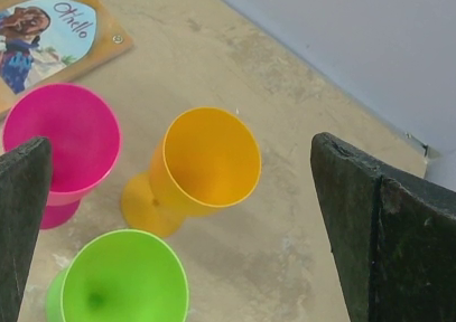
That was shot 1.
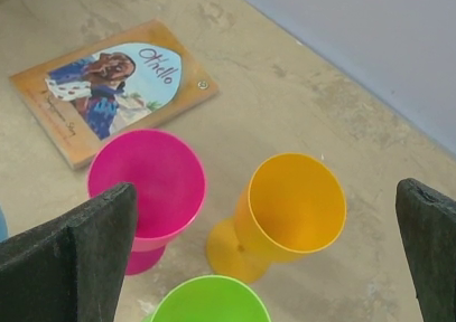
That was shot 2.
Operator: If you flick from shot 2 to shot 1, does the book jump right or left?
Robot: Left
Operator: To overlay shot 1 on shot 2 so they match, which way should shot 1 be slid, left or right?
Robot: Right
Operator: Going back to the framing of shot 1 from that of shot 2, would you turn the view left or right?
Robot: Right
